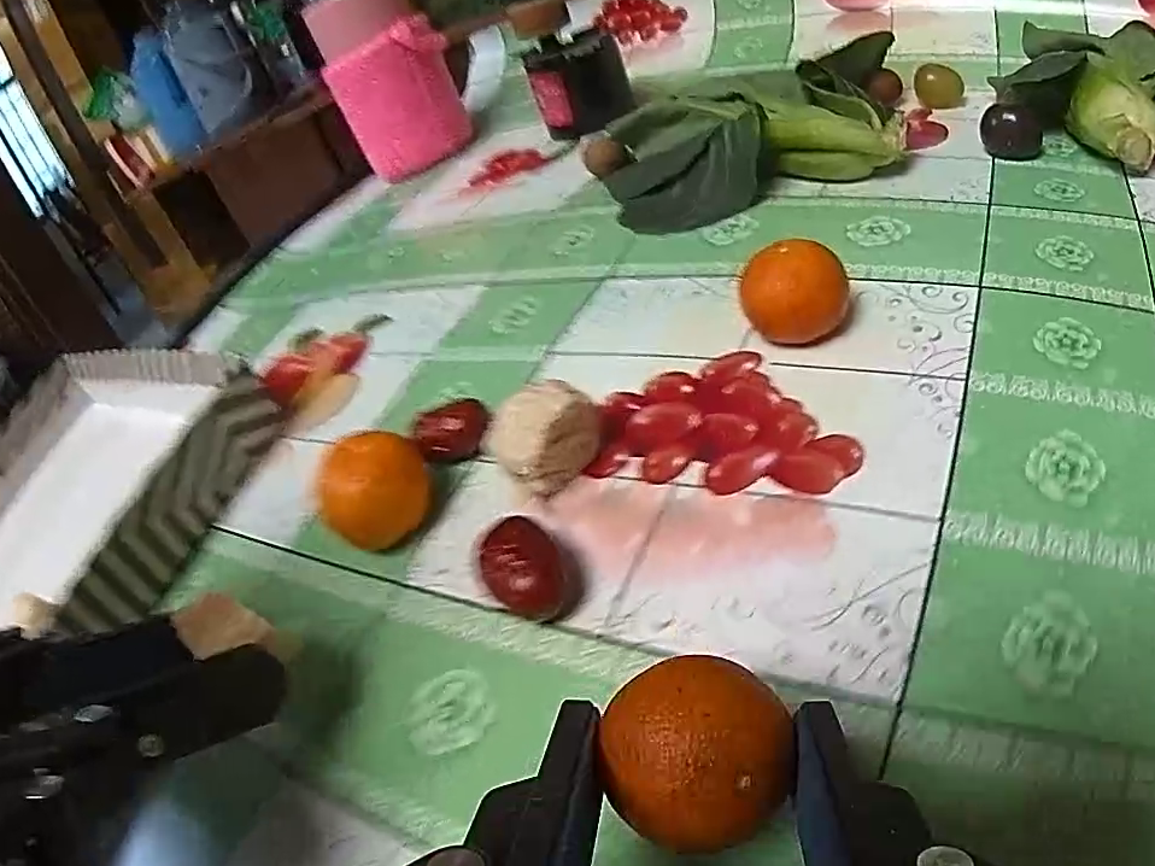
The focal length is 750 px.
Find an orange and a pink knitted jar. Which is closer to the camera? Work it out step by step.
Orange: pixel (692, 738), depth ≈ 10.5 cm
Pink knitted jar: pixel (398, 97), depth ≈ 39.7 cm
Depths: 10.5 < 39.7
Closer to the camera: orange
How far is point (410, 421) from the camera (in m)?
0.247
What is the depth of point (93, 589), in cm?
19.6
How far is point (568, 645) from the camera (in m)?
0.170
